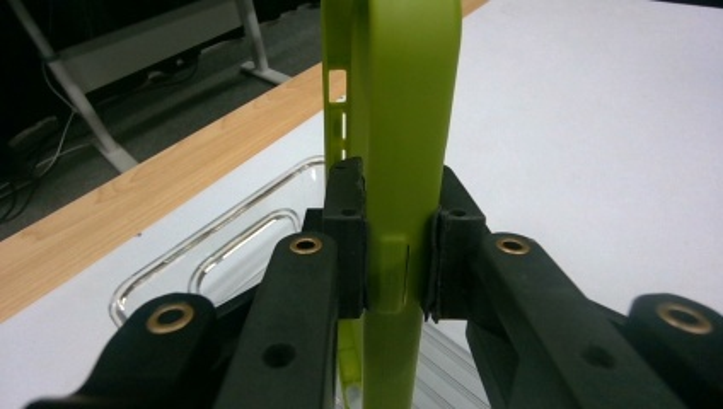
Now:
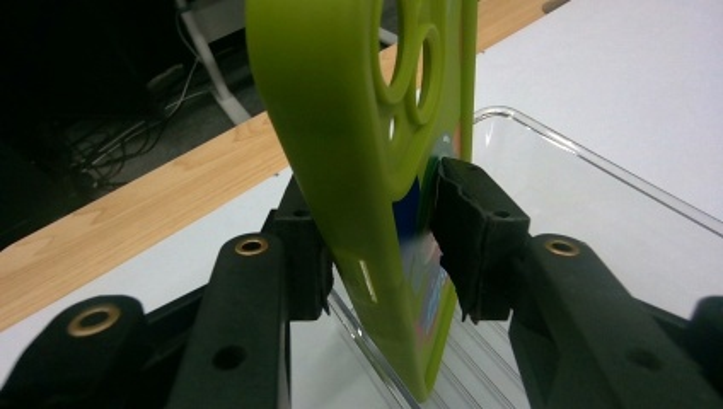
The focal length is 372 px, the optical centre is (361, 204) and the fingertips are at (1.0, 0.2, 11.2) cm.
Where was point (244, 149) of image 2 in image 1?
[108, 210]
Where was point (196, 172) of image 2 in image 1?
[51, 241]
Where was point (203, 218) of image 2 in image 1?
[54, 292]
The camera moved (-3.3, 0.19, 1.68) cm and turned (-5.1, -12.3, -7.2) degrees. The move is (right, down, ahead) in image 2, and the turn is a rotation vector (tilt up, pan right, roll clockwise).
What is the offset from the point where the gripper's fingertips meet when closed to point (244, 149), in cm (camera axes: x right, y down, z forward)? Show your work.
Match in image 1: (108, 210)
Lens distortion: small, but the parallax is too slight for a reliable depth
Depth by eye ≈ 30.2 cm
Right of the camera = (x - centre x) * depth / focal length = (244 - 361) * 30.2 / 372 = -9.5 cm
Down from the camera = (y - centre y) * depth / focal length = (149 - 204) * 30.2 / 372 = -4.5 cm
Offset = (right, down, depth) - fingertips = (-9.5, -4.5, 30.2) - (1.0, 0.2, 11.2) = (-10.5, -4.7, 19.0) cm
Between the fingers? no
